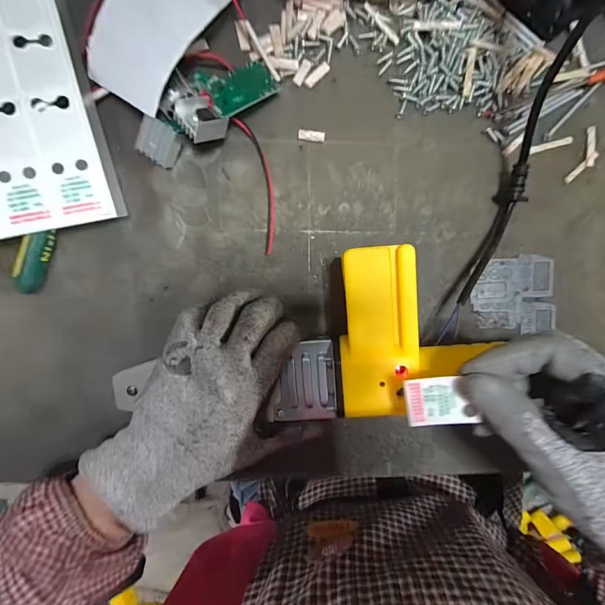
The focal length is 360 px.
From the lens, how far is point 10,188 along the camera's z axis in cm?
23.6

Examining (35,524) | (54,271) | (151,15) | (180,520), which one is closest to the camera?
(35,524)

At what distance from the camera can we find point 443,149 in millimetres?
282

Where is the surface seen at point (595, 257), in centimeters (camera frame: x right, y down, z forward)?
(23.8, -3.6, 29.2)

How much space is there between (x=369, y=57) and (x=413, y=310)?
19.4cm

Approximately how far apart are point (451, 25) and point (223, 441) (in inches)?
13.22

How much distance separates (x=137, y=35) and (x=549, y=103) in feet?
0.988

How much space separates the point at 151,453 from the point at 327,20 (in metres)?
0.322

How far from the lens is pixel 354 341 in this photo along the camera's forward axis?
23.4cm

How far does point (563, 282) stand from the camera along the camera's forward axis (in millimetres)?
292

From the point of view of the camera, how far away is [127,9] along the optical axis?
237 mm

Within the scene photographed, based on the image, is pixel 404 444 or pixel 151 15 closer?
pixel 151 15

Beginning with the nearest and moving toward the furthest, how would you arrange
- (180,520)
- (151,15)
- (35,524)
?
(35,524)
(151,15)
(180,520)

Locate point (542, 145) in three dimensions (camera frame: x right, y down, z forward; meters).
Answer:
(0.186, -0.121, 0.283)

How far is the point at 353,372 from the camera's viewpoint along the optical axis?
0.234 metres

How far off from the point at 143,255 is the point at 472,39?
0.293 metres

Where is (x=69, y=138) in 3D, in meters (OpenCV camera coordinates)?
(-0.158, -0.110, 0.246)

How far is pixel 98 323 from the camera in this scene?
278 millimetres

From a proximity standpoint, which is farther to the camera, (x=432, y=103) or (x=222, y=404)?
(x=432, y=103)

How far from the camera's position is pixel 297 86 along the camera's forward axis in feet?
0.890

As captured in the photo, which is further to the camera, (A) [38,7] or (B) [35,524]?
(A) [38,7]

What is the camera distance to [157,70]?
0.239m

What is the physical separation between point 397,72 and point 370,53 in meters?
0.024
